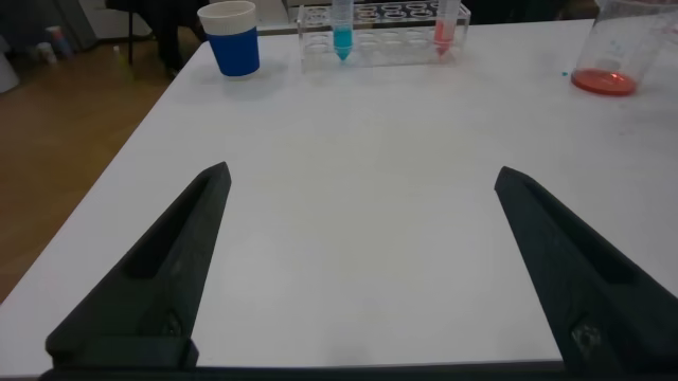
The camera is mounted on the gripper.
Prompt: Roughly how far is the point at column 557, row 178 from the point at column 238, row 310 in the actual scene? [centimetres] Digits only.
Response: 30.4

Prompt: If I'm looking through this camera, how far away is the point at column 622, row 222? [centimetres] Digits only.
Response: 27.7

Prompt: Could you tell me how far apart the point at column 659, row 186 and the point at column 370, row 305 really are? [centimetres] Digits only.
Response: 29.0

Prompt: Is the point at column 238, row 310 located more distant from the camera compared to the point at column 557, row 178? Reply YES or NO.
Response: NO

